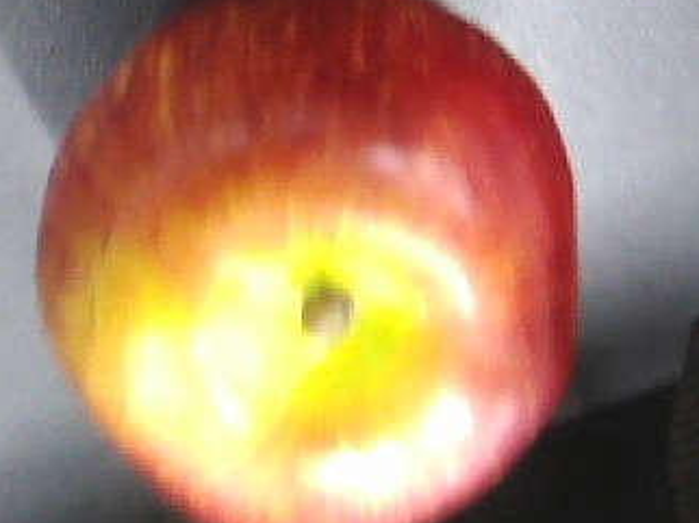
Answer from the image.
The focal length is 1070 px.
Work out how far the point at column 255, row 411 is from the camera's viewpoint. Tell me briefly.
=> Close to 13.1 cm.
how far between the point at column 387, row 213 and the point at column 142, row 24
Tell me briefly.
=> Best guess: 8.2 cm.
From this vantage point, how far off is the point at column 142, row 24? Tell me briefly.
=> The point at column 142, row 24 sits about 18.3 cm away.
Tell me the distance from the viewpoint to the point at column 496, row 274. Tell me briefly.
=> Estimated at 12.6 cm.
the depth at the point at column 320, row 68? Tell me briefly.
=> It's 12.5 cm away.
How much more distant from the viewpoint is the point at column 617, row 81 than the point at column 237, row 120? Tell me briefly.
=> It's 7.7 cm deeper.
